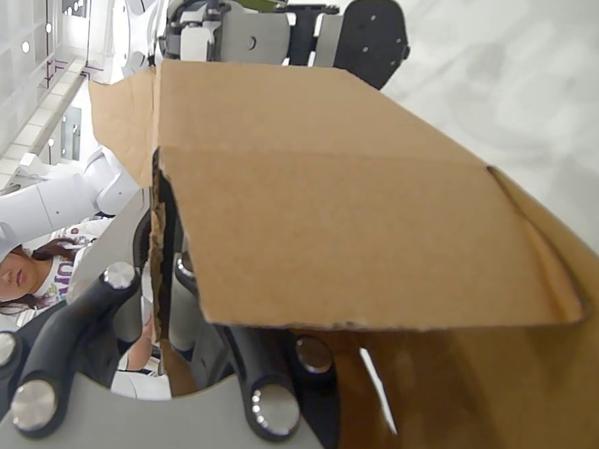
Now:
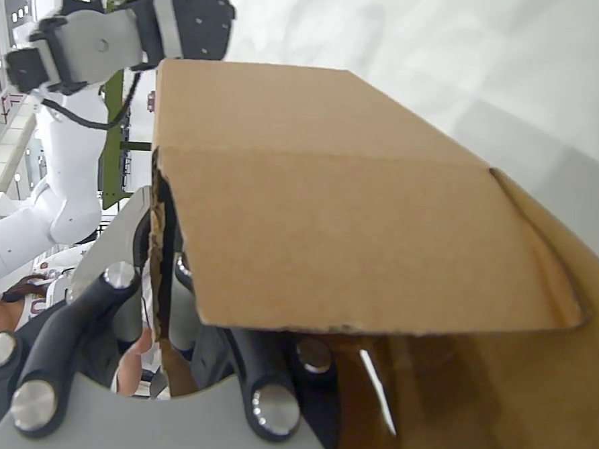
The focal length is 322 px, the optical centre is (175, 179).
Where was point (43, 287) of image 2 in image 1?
[71, 252]
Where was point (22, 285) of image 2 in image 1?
[52, 246]
